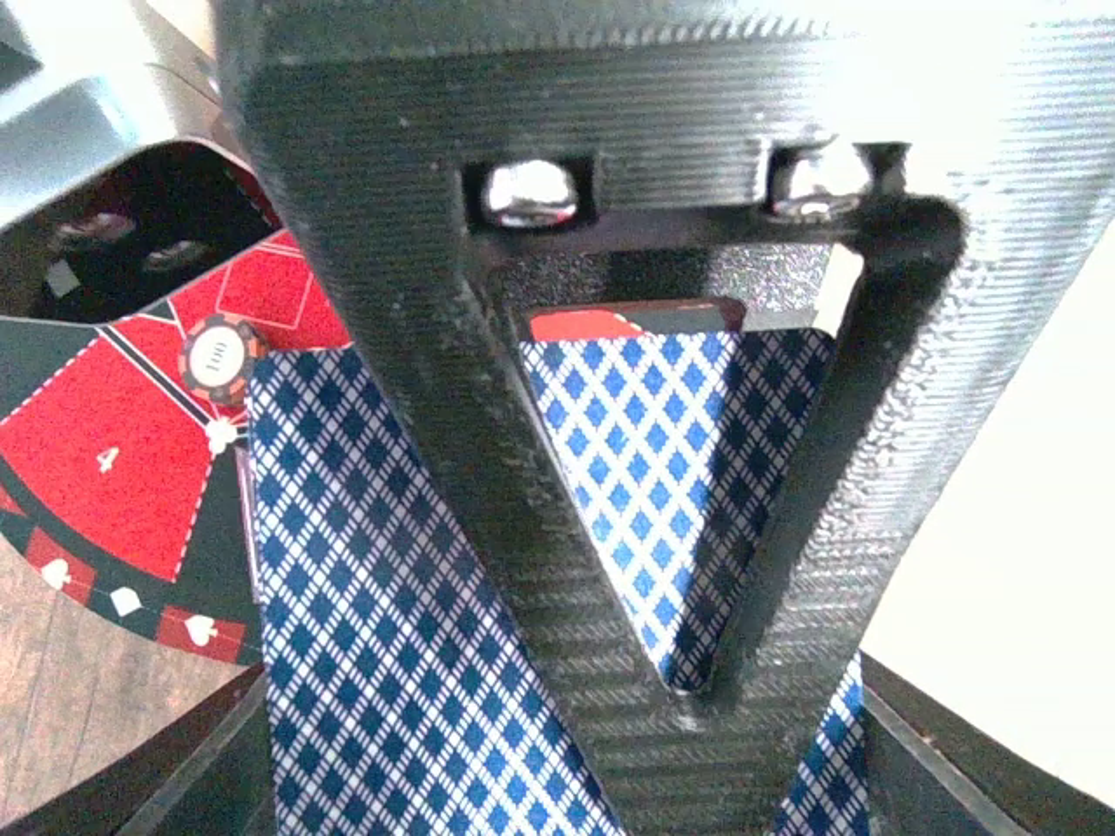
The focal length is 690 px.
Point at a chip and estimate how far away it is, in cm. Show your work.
Pixel: (222, 347)
Endpoints: (202, 395), (238, 318)
Span in pixels = √((238 - 202)² + (395 - 318)²) = 85 px
True span ≈ 3.8 cm
Distance from the camera = focal length × true span / span in pixels = 690 × 3.8 / 85 = 30.8 cm
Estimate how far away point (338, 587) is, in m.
0.069
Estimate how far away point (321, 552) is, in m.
0.068
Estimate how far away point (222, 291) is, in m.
0.329
